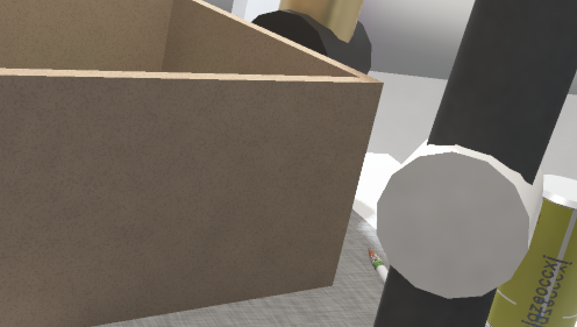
What's the distance from my viewpoint to the can @ (554, 268) (m)?

0.640

Which is farther out, the surface at (371, 160) or the surface at (214, 230)?

surface at (371, 160)

Say whether the surface at (170, 221) is located less than 0.3m from the camera that shot this.

no

Estimate the distance from the camera to the surface at (576, 218). Report lengths in m.

0.627

Which one is deeper in the image, the surface at (561, 240) or the surface at (503, 211)?

surface at (561, 240)

